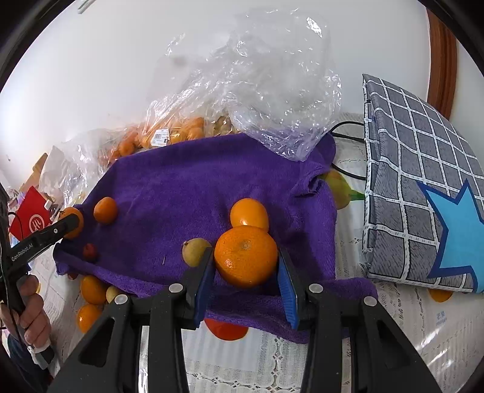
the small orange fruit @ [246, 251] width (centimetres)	4
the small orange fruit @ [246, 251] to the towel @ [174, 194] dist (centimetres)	16
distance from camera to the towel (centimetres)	23
